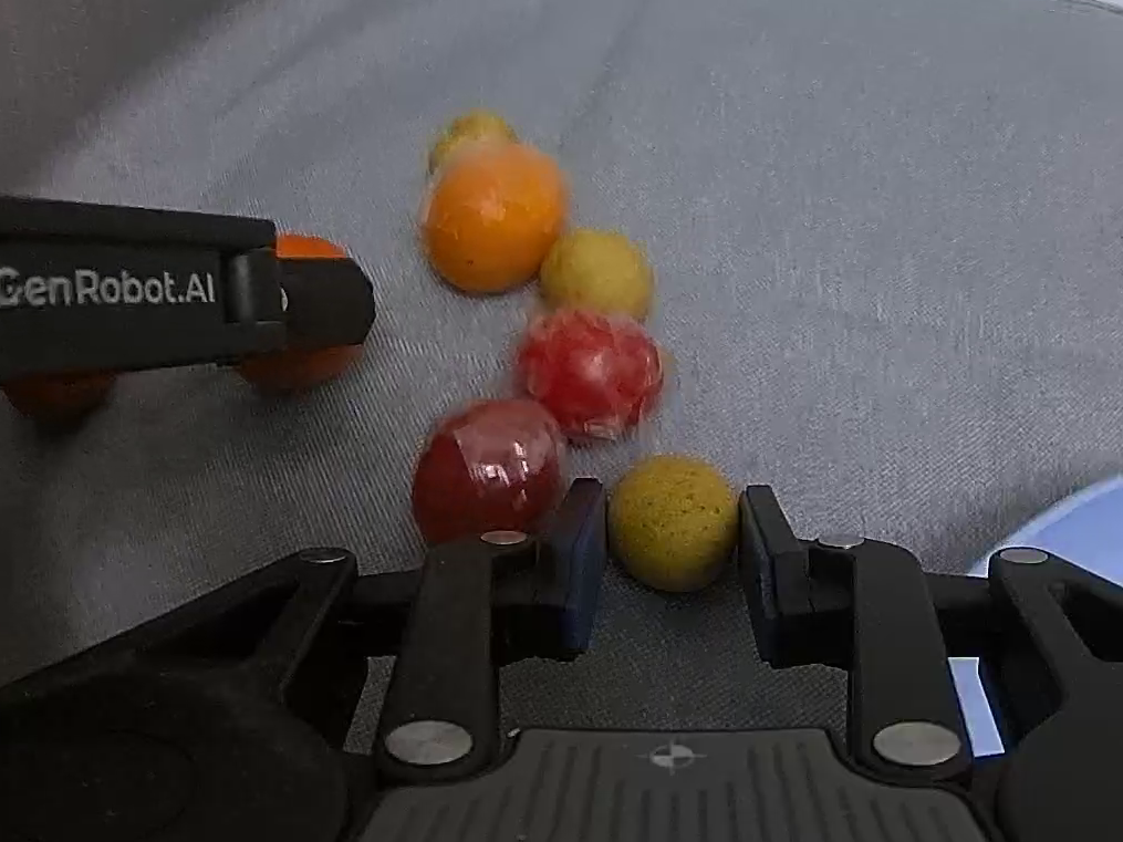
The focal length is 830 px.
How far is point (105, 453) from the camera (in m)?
0.180
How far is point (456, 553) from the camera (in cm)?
9.3
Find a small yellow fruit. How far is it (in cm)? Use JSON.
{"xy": [673, 508], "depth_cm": 13.6}
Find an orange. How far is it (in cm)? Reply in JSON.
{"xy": [495, 209], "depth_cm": 20.1}
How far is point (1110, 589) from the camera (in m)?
0.080
